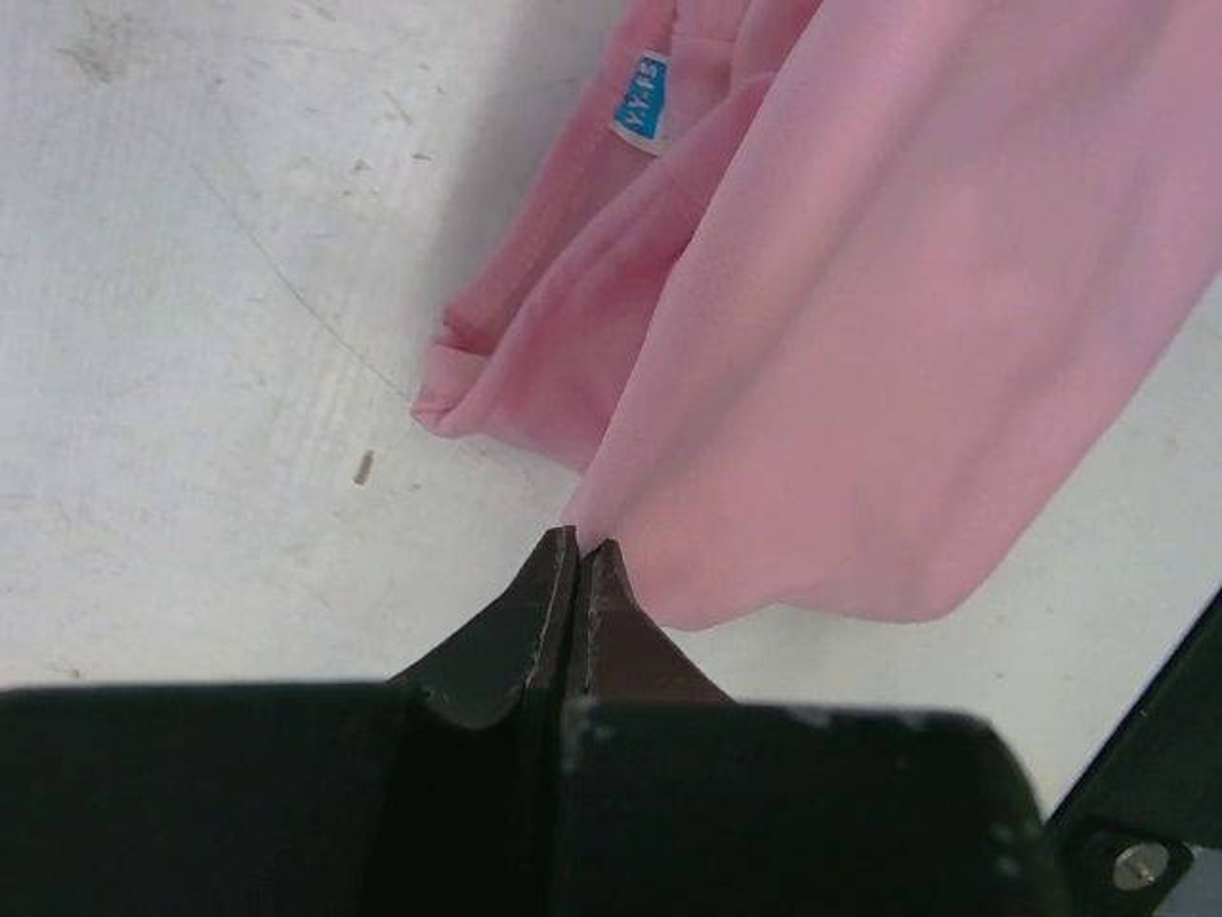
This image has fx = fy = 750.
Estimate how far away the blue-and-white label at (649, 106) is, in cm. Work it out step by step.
Real size ~ 2.3 cm
Endpoints: (633, 144), (667, 65)
Size in the image = sqrt((667 - 633)**2 + (144 - 65)**2) = 86 px
Depth = focal length * real size / size in the image = 750 * 2.3 / 86 = 20.1 cm
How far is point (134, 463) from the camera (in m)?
0.229
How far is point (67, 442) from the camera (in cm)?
22.4
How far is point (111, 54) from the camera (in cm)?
19.1
